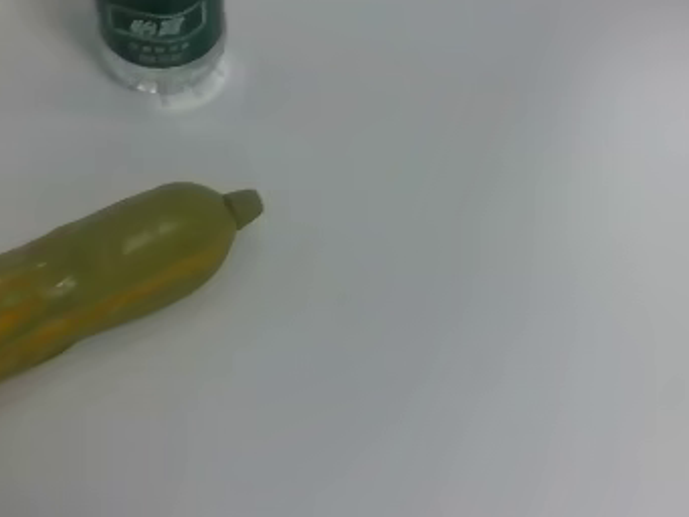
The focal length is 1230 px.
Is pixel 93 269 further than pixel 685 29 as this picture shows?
No

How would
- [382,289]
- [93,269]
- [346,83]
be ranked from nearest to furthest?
[93,269], [382,289], [346,83]

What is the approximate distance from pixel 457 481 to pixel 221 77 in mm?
222

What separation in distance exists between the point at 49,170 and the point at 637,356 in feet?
0.90

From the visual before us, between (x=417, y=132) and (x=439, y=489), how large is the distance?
0.17m

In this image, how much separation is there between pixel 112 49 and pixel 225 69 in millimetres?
58

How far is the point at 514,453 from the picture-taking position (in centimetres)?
51.4

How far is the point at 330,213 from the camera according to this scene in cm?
56.1

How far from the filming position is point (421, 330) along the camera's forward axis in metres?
0.54

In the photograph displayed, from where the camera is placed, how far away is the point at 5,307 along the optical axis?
485 mm

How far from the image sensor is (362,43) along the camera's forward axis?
60.7cm

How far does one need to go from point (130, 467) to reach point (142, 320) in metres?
0.06

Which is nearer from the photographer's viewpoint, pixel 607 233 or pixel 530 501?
pixel 530 501

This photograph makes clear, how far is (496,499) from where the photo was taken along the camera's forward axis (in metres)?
0.50

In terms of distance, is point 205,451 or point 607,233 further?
point 607,233

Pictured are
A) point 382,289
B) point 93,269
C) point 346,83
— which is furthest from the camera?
point 346,83

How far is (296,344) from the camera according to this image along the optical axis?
1.737 feet

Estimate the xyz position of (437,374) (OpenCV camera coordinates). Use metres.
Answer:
(0.040, 0.050, 0.528)

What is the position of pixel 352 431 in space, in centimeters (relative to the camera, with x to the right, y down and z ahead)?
(0.3, 7.1, 51.3)

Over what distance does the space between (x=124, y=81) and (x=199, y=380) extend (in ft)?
0.50

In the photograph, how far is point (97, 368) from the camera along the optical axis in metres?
0.52

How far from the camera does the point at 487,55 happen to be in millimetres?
610

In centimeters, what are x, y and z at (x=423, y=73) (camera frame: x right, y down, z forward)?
(3.9, -9.1, 60.2)
